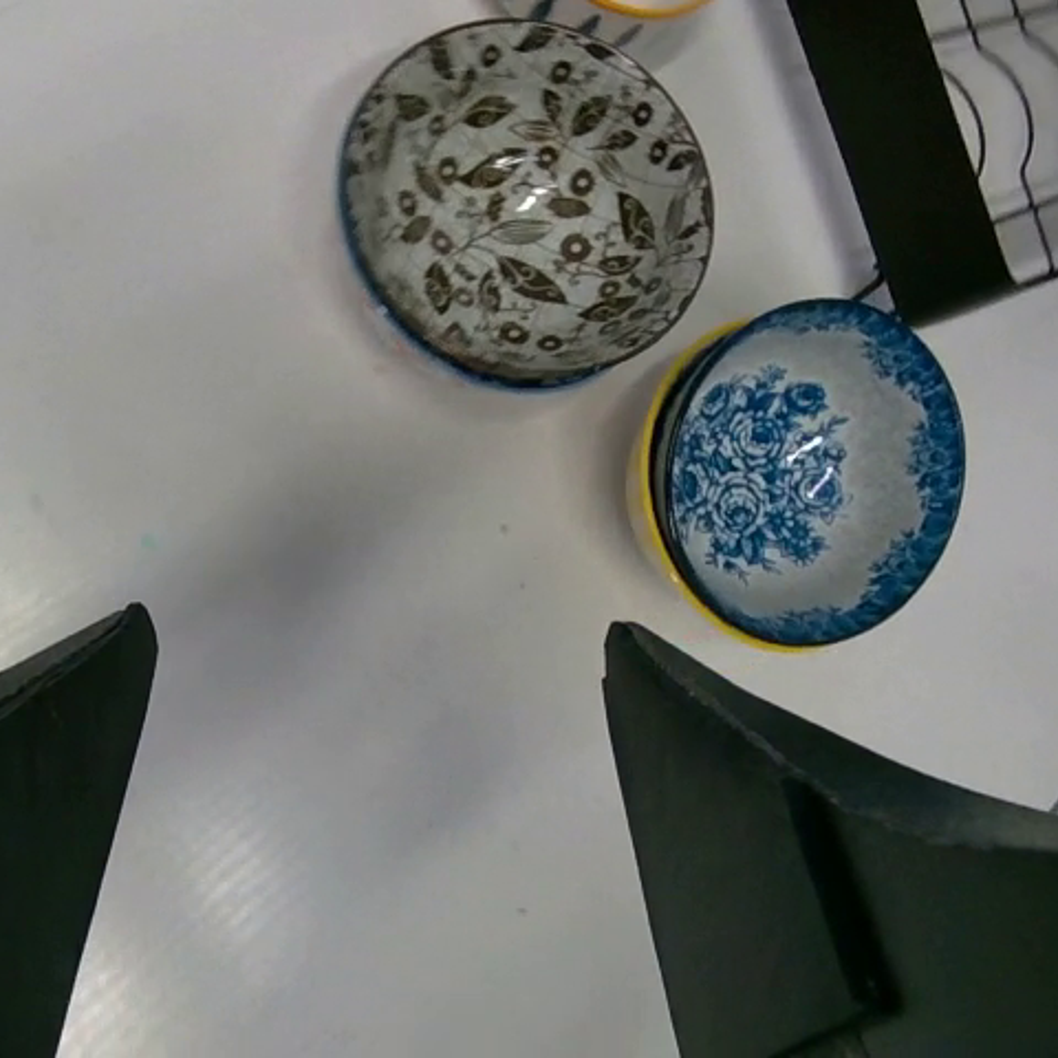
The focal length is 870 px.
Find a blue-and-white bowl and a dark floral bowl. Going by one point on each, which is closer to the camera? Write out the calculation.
Blue-and-white bowl: at (807, 490), depth ≈ 34.2 cm
Dark floral bowl: at (530, 197), depth ≈ 31.1 cm
Compare the depths: 31.1 < 34.2
Closer: dark floral bowl
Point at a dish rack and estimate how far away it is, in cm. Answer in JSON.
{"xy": [1010, 164], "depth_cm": 40.9}
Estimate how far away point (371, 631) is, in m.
0.31
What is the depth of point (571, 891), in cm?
32.8
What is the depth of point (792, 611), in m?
0.31
